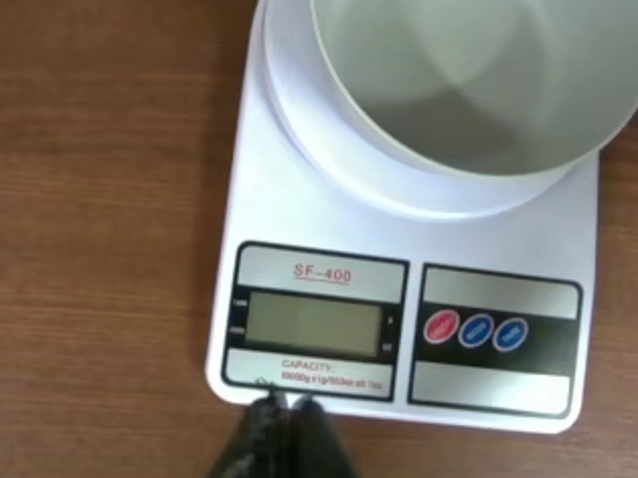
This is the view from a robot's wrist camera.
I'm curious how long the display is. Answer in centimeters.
Roughly 5.1 cm.
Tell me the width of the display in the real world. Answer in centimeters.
Somewhere near 1.9 cm.
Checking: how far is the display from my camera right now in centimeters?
About 25.6 cm.
